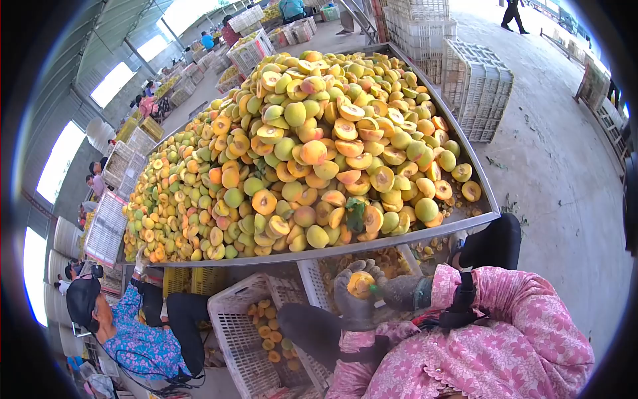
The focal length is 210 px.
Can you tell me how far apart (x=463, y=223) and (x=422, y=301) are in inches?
9.92

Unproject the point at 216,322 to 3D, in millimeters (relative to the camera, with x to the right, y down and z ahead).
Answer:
(-473, 491, 663)

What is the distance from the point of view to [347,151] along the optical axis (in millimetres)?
464

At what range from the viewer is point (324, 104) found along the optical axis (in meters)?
0.491

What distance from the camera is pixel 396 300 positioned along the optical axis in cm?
32.6

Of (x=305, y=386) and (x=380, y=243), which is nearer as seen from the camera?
(x=380, y=243)

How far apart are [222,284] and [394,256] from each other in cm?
94.9

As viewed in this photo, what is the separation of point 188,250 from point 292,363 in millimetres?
705

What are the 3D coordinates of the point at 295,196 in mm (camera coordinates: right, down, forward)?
(-92, -26, 567)

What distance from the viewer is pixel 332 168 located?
48.5cm

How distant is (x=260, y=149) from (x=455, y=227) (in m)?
0.540

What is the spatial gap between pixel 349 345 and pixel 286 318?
0.192m

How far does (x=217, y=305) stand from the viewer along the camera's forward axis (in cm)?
71.8

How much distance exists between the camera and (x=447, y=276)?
294 mm

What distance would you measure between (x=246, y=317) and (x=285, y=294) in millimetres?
348

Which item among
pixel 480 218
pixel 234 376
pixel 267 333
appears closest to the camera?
pixel 480 218

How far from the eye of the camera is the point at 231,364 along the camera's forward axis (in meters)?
0.567

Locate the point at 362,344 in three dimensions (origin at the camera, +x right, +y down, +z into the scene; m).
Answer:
(0.065, 0.267, 0.327)

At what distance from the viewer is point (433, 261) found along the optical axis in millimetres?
817

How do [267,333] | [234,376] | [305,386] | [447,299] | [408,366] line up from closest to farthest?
[408,366] < [447,299] < [234,376] < [305,386] < [267,333]

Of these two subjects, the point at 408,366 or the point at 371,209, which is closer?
the point at 408,366

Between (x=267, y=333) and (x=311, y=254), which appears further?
(x=267, y=333)

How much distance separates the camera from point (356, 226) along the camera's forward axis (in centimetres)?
51.1
